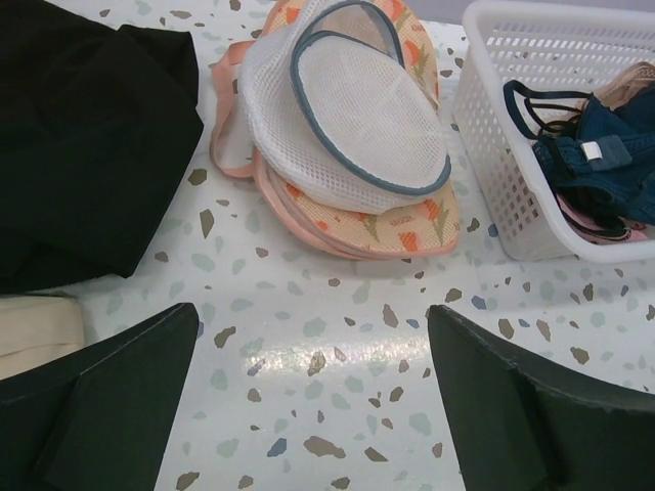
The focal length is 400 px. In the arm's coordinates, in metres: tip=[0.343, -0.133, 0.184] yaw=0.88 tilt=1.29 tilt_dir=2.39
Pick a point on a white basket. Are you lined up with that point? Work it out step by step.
White basket: pixel (547, 46)
Going straight down, the gripper lands at: (274, 376)
Gap right in the picture ~ 0.259 m
Gap up in the picture ~ 0.332 m
Picture right, in the arm's axes = (cos(yaw), sin(yaw)) = (cos(0.88), sin(0.88)) = (0.637, 0.771)
Picture up, in the arm's axes = (-sin(yaw), cos(yaw)) = (-0.771, 0.637)
Move = gap right * picture right + gap up * picture up = 0.259 * (0.637, 0.771) + 0.332 * (-0.771, 0.637) = (-0.091, 0.411) m
Target = tip + move = (0.343, -0.133) + (-0.091, 0.411) = (0.252, 0.278) m
Distance to move = sqrt((-0.091)**2 + 0.411**2) = 0.421 m
Lined up (within 0.02 m)? 0.421 >= 0.02, so no
